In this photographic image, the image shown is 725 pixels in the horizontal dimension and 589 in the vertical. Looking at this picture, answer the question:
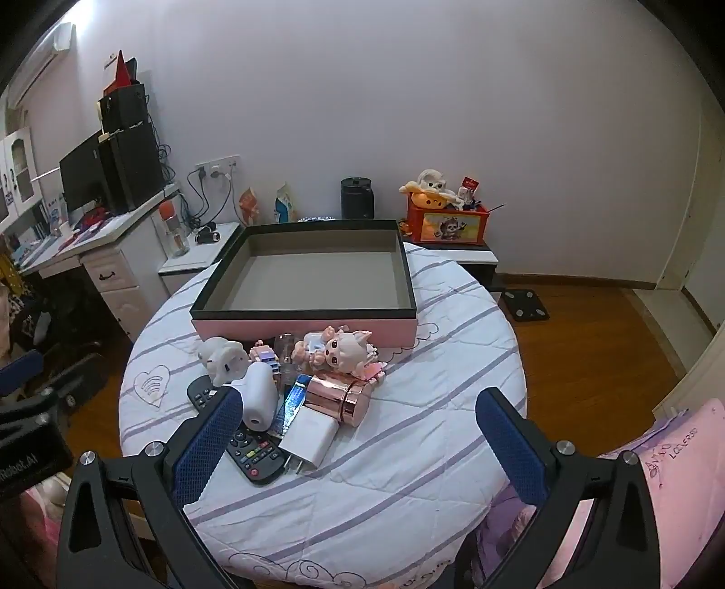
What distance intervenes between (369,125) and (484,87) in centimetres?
56.0

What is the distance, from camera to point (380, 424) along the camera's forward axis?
0.26m

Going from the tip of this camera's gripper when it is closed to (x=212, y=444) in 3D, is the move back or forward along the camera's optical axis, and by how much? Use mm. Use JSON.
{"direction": "back", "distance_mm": 52}

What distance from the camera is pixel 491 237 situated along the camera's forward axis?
4.391 ft

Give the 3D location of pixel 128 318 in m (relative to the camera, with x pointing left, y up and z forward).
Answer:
(1.055, -0.036, 0.970)

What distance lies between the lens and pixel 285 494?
0.20 m

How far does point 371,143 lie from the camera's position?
104.4 centimetres

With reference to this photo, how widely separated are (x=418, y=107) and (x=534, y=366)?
4.120 feet

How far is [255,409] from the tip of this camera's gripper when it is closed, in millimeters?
142

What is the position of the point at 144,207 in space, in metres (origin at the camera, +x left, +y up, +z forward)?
(0.894, 0.433, 0.861)

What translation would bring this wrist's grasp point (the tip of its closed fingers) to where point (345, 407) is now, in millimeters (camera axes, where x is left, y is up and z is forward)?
(11, -50, 111)

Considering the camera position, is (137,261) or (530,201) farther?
(530,201)

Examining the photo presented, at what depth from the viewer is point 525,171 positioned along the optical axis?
1.08 metres

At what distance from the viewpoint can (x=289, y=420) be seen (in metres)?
0.25

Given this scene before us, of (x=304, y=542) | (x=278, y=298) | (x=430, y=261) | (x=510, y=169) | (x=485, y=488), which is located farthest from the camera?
(x=510, y=169)

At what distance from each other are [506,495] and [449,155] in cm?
126.2

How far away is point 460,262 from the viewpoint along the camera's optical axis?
102.4 centimetres

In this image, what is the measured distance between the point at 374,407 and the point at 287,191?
1.12 metres

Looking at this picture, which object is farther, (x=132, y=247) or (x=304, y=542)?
(x=132, y=247)

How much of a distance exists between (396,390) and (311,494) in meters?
0.14

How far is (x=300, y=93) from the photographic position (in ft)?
2.89

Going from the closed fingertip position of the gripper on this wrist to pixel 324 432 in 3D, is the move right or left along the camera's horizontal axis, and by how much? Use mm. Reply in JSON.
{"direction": "left", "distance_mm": 31}

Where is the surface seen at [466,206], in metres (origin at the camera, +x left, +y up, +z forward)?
(-0.460, 0.441, 1.065)

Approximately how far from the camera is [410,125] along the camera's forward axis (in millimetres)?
984

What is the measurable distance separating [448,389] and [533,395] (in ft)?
3.26

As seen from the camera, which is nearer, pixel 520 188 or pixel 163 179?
pixel 163 179

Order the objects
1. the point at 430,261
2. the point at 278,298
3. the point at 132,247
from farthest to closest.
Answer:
the point at 132,247
the point at 430,261
the point at 278,298
